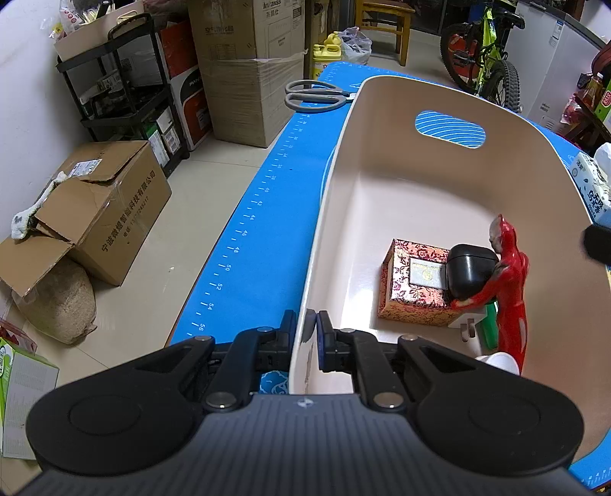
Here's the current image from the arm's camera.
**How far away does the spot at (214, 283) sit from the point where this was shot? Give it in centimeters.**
24.2 centimeters

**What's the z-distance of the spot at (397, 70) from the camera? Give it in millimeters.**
1513 millimeters

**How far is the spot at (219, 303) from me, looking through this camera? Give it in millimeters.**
233 millimeters

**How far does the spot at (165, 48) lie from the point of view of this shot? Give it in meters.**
0.657 meters

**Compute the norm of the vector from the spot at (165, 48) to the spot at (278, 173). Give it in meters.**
0.782 meters

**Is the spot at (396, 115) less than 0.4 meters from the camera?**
yes

